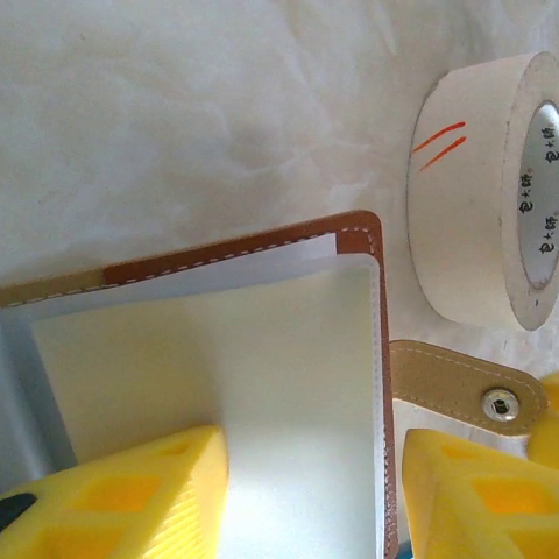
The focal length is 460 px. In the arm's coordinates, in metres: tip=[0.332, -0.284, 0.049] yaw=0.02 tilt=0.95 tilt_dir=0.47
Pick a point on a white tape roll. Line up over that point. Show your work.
White tape roll: pixel (493, 163)
Going straight down, the gripper lands at: (303, 446)
Error right in the image ≈ 0.091 m
Error up in the image ≈ 0.069 m
Image right, in the arm's axes = (cos(yaw), sin(yaw)) = (cos(0.02), sin(0.02)) = (1.000, 0.020)
Image up, in the arm's axes = (-sin(yaw), cos(yaw)) = (-0.020, 1.000)
Move = error right × image right + error up × image up = 0.091 × (1.000, 0.020) + 0.069 × (-0.020, 1.000) = (0.090, 0.071) m
Goal = tip + move = (0.332, -0.284) + (0.090, 0.071) = (0.422, -0.213) m
Length of the move = √(0.090² + 0.071²) = 0.115 m
Lined up to begin with (within 0.02 m)? 0.115 ≥ 0.02, so no
